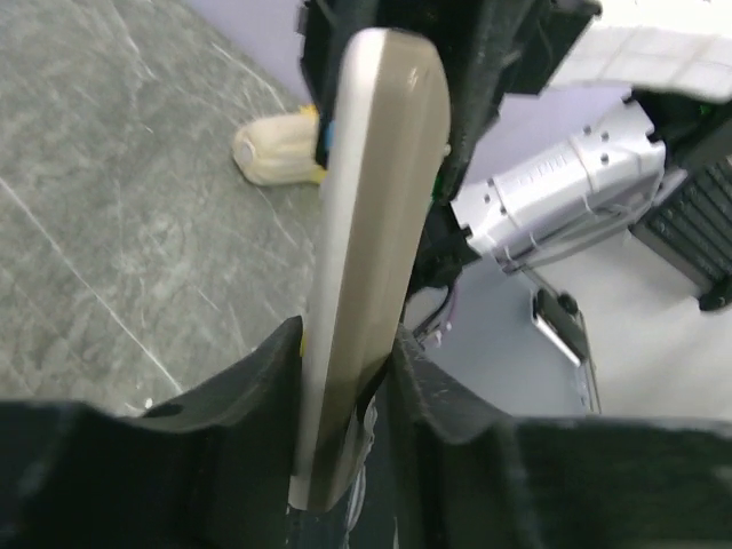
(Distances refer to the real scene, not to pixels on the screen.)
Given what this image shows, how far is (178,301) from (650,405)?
1.145 meters

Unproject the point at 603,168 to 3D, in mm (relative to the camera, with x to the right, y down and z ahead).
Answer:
(223, -101, 414)

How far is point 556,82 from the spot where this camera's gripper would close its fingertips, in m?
0.234

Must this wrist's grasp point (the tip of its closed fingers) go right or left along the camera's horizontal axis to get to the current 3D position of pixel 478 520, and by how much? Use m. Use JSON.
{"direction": "right", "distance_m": 0.019}

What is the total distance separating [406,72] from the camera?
0.240 feet

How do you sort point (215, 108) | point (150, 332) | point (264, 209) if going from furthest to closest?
point (215, 108) → point (264, 209) → point (150, 332)

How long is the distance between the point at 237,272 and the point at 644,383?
3.374 ft

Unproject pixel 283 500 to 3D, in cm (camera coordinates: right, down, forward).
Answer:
(-2.1, 5.8, 11.5)

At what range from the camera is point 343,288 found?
0.097m

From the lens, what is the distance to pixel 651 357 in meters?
1.011

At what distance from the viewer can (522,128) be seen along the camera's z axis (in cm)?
70.6

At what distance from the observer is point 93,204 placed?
0.391 m

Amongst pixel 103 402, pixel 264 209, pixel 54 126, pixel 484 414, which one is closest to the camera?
pixel 484 414

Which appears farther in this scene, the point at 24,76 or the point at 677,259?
the point at 677,259

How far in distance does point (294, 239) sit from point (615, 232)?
0.508 metres

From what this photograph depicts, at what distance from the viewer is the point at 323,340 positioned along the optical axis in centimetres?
10.5

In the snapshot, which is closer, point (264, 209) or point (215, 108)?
point (264, 209)

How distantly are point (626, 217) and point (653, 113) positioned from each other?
1.095 feet

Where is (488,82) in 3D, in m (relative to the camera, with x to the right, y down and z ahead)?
(0.030, -0.047, 0.108)

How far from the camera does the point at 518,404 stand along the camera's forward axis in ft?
2.177

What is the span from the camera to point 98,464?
4.0 cm

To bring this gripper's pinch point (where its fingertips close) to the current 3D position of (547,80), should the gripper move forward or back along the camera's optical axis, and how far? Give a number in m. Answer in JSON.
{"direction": "forward", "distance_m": 0.117}

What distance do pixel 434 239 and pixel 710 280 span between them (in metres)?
0.637

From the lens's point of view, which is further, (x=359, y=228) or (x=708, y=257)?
(x=708, y=257)

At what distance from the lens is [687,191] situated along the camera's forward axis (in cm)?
62.1

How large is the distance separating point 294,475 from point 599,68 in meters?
0.304

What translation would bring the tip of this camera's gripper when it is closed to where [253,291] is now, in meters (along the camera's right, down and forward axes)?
(-0.107, -0.004, 0.307)
